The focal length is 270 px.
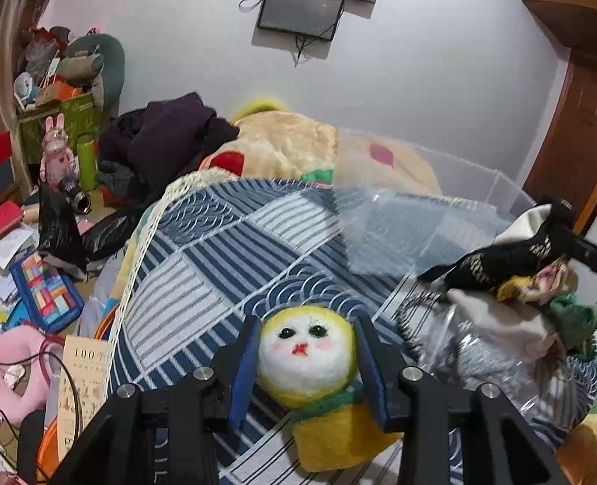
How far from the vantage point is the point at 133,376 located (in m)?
0.123

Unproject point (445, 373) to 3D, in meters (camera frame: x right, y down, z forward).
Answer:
(0.087, 0.077, 0.128)

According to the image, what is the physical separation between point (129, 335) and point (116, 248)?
0.399 m

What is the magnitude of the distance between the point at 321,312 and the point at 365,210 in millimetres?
85

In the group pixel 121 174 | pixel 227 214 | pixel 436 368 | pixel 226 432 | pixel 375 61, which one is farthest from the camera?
pixel 375 61

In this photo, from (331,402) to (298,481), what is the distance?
0.174 ft

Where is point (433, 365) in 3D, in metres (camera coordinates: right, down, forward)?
(0.081, 0.073, 0.135)

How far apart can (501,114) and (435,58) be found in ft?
2.332

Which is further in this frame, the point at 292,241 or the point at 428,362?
the point at 292,241

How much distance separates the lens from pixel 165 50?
1065 mm

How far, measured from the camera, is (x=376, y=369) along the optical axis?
0.078m

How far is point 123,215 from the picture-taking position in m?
0.504

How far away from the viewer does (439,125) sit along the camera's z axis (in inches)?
58.33

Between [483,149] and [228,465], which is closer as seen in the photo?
[228,465]

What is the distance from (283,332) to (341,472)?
0.269 feet

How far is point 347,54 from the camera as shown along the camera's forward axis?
1207 mm

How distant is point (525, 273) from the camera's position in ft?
0.433

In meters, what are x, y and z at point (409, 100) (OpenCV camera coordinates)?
(0.665, -0.878, 1.380)

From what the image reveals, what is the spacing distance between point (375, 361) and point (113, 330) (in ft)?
0.621

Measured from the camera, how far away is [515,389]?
11.3 centimetres

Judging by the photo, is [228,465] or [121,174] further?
[121,174]

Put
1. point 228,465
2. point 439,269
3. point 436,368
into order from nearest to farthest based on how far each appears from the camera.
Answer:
point 228,465 < point 436,368 < point 439,269

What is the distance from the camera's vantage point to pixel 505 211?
0.948 ft
